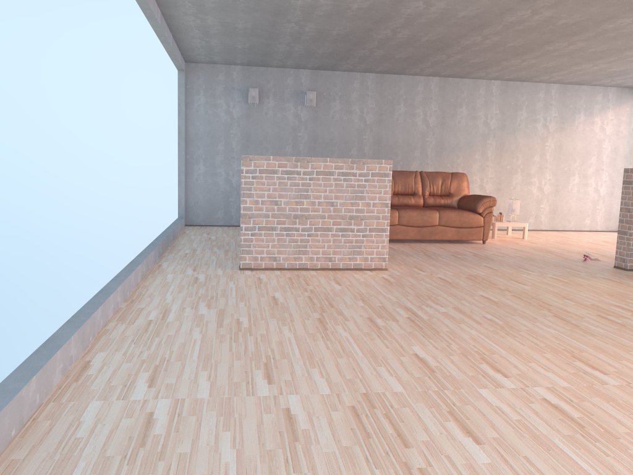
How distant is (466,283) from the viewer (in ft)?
15.7

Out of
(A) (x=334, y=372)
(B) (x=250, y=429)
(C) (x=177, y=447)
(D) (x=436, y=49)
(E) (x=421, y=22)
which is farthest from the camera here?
(D) (x=436, y=49)

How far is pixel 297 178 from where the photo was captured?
199 inches

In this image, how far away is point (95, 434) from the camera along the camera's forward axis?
1.95 metres

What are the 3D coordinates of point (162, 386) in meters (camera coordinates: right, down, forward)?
(-0.67, 0.65, 2.38)

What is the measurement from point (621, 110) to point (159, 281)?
8.51m

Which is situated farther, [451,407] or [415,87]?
[415,87]

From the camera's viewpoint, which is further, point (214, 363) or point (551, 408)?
point (214, 363)

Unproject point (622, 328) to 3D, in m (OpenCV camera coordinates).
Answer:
(1.96, 0.59, 3.52)

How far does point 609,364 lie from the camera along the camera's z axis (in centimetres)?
284

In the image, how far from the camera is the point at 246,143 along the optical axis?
28.0ft

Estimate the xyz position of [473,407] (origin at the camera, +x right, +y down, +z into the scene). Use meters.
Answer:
(0.65, 0.70, 2.27)

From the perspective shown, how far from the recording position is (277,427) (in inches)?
80.5

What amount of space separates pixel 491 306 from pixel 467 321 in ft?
1.73

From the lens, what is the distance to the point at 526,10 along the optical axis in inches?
200

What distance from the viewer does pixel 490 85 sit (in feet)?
29.4

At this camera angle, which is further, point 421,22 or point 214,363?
point 421,22

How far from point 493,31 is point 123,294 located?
15.3 ft

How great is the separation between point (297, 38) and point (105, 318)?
441 cm

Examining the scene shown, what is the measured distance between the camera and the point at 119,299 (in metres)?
3.67

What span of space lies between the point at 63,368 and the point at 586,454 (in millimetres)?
2165

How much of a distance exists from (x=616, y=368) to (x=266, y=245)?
3.11 meters

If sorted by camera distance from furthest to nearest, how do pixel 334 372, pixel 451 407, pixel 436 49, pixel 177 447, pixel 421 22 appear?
pixel 436 49 > pixel 421 22 > pixel 334 372 > pixel 451 407 > pixel 177 447
